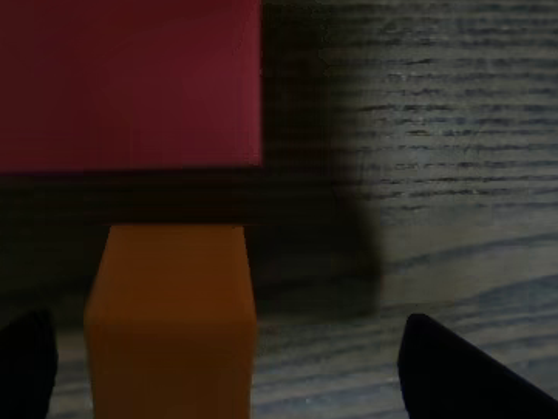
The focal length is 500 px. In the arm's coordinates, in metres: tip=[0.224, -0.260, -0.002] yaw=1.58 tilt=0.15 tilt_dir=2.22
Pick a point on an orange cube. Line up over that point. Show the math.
Orange cube: pixel (170, 344)
Going straight down, the gripper lands at: (222, 344)
Error right in the picture: about -0.008 m
Error up in the picture: about 0.017 m
Picture right, in the arm's axes = (cos(yaw), sin(yaw)) = (cos(1.58), sin(1.58)) = (-0.009, 1.000)
Picture up, in the arm's axes = (-sin(yaw), cos(yaw)) = (-1.000, -0.009)
Move = error right * picture right + error up * picture up = -0.008 * (-0.009, 1.000) + 0.017 * (-1.000, -0.009) = (-0.017, -0.008) m
Target = tip + move = (0.224, -0.260) + (-0.017, -0.008) = (0.207, -0.268) m
Distance to move = sqrt((-0.017)^2 + (-0.008)^2) = 0.019 m
Lined up before moving (within 0.02 m)? 0.019 < 0.02, so yes
